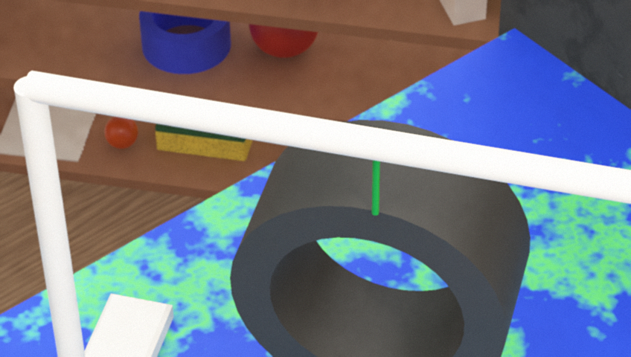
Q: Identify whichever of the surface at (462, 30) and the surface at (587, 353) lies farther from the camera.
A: the surface at (462, 30)
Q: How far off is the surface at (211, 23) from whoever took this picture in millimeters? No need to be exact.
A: approx. 2208 mm
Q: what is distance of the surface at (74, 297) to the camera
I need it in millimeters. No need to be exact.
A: approx. 736 mm
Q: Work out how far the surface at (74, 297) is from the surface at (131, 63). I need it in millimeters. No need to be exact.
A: approx. 1458 mm
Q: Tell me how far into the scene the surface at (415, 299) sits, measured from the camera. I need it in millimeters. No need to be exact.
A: approx. 751 mm
